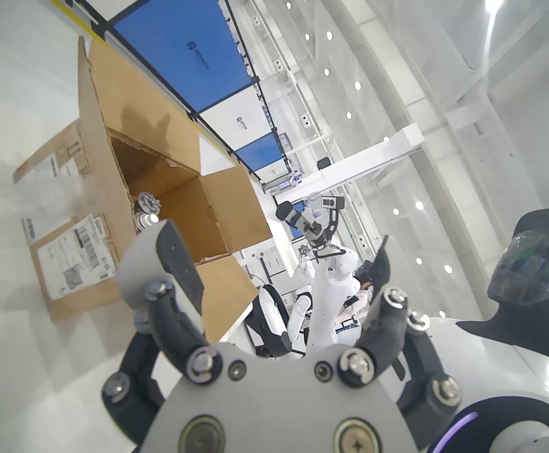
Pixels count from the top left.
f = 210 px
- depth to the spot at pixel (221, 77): 2.6 meters.
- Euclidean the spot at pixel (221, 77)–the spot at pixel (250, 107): 0.8 meters.
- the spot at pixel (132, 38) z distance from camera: 1.8 meters.
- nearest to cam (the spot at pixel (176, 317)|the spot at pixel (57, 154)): The spot at pixel (176, 317).
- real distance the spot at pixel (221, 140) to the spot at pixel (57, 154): 4.1 meters.
